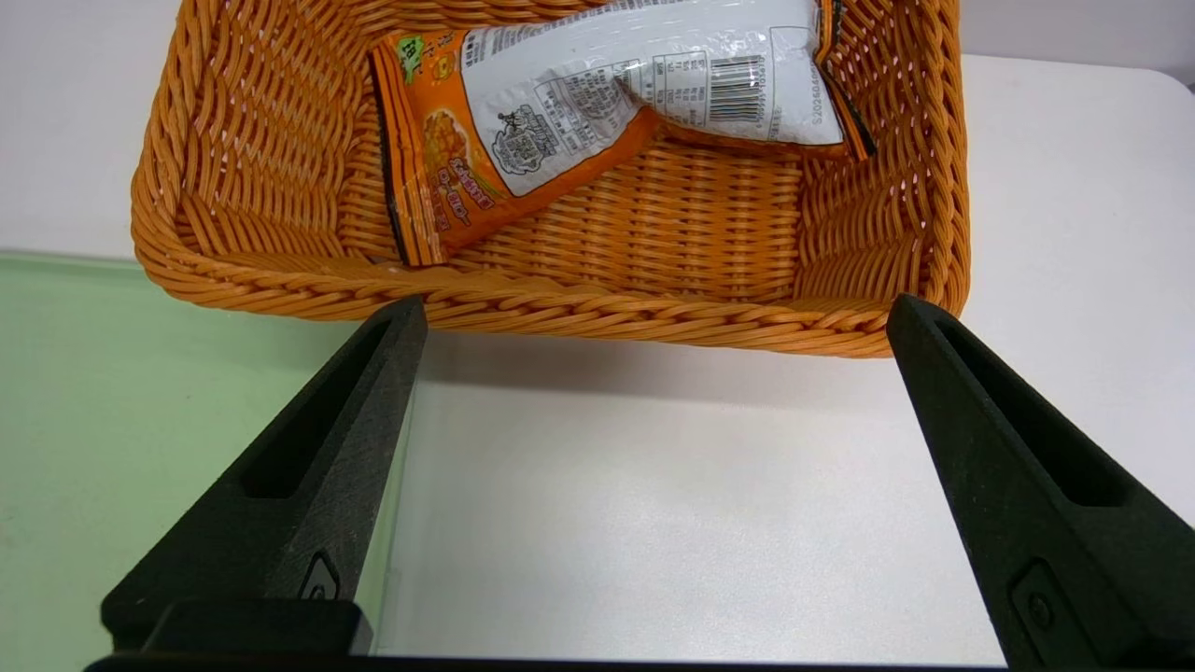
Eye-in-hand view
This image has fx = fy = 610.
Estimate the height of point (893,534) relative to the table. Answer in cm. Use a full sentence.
Relative to the table, the height of point (893,534) is 0.0 centimetres.
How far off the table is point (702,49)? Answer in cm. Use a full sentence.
Point (702,49) is 9.7 centimetres above the table.
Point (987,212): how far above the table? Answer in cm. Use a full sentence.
Point (987,212) is 0.0 centimetres above the table.
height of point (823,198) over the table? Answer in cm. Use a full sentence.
Relative to the table, the height of point (823,198) is 3.2 centimetres.
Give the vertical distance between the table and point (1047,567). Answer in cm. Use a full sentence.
Measured up from the table, point (1047,567) is at 21.0 centimetres.
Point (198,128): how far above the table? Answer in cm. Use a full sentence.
Relative to the table, the height of point (198,128) is 8.4 centimetres.
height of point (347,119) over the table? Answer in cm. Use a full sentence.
Measured up from the table, point (347,119) is at 2.5 centimetres.
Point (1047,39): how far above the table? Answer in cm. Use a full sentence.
Measured up from the table, point (1047,39) is at 1.7 centimetres.
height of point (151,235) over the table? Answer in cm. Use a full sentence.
Point (151,235) is 9.0 centimetres above the table.
